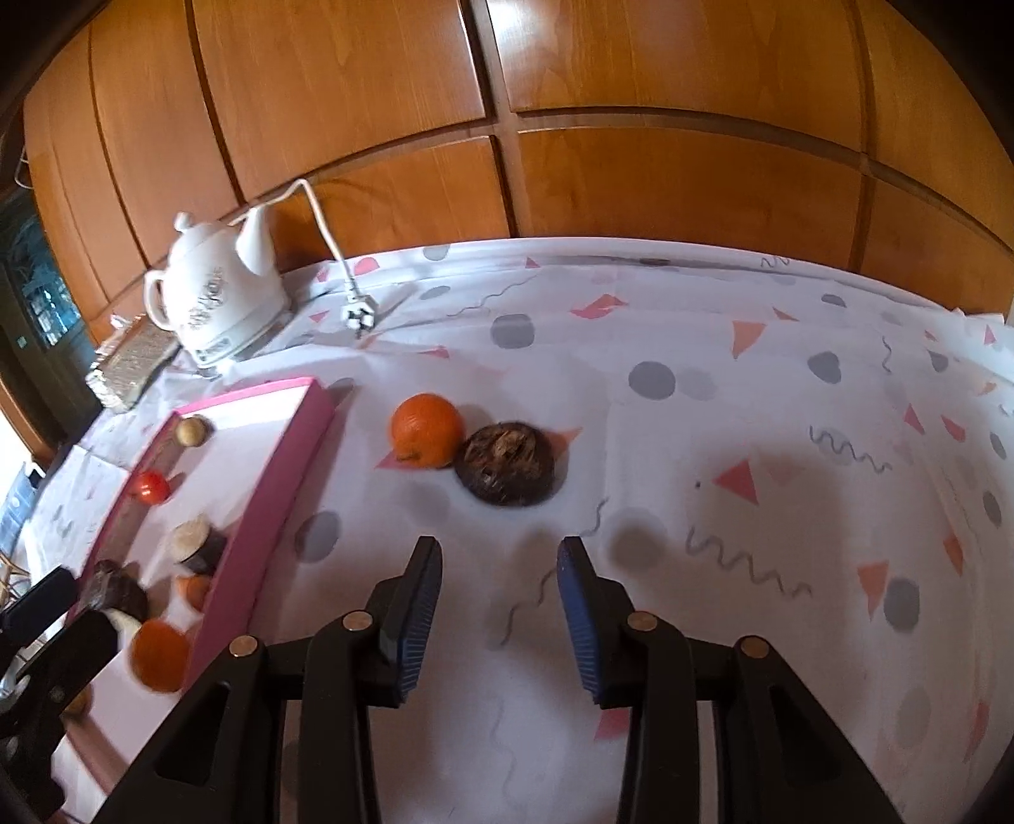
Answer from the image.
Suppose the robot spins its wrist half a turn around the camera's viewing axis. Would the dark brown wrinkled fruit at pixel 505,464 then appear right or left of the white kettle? left
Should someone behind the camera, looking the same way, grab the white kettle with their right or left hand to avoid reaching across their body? left
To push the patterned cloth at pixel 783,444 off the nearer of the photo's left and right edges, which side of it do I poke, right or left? left
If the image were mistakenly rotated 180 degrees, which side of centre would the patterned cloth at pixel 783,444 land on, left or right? left
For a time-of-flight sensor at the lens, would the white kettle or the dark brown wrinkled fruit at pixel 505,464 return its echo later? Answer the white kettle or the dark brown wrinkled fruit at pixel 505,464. the white kettle
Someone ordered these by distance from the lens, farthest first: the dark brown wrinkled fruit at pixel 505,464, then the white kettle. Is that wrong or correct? wrong
